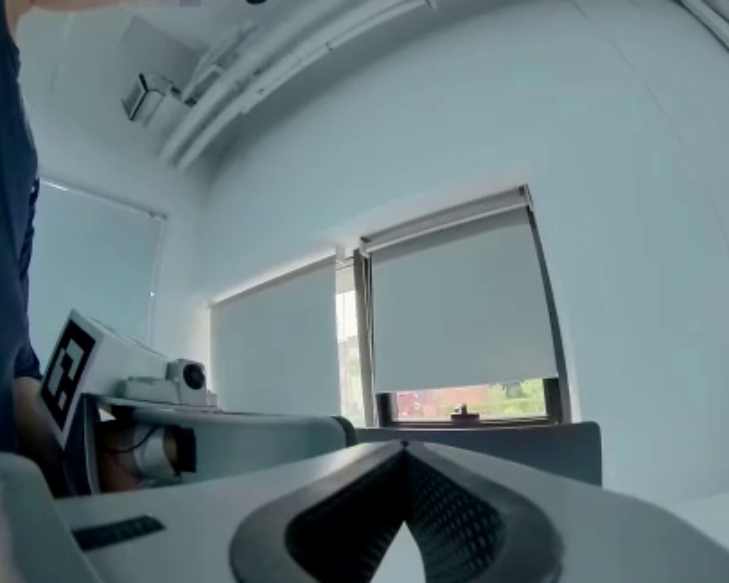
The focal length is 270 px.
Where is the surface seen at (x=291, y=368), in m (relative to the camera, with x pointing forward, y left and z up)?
(1.310, 0.366, -0.375)

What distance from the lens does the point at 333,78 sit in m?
1.50

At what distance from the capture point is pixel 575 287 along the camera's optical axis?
1.893 ft

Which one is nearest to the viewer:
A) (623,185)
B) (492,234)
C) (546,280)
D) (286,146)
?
(623,185)

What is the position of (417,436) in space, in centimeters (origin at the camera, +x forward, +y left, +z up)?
(66.4, -13.5, -39.6)

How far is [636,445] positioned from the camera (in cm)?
38.9

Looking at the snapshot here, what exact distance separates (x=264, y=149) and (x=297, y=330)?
1225 mm

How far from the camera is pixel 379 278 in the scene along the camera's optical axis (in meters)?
1.17

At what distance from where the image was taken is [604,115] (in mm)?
587

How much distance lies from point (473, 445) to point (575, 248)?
0.60 metres

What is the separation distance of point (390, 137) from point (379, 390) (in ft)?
3.50

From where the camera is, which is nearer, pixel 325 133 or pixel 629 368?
pixel 629 368

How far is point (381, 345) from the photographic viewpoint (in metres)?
1.10

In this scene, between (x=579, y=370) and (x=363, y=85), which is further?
(x=363, y=85)

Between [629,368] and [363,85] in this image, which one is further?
[363,85]

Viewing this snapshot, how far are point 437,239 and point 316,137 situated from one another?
901 millimetres

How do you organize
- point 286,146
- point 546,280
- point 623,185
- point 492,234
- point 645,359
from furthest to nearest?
point 286,146 > point 492,234 > point 546,280 > point 623,185 > point 645,359

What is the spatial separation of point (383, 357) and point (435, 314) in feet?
0.92

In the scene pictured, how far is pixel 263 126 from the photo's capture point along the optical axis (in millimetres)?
1828

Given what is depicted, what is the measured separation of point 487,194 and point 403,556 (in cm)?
113.7

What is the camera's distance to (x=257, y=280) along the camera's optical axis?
1588 mm

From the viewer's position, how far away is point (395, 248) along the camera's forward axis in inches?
45.19

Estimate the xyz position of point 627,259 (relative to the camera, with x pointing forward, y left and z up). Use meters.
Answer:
(0.504, -0.670, 0.100)
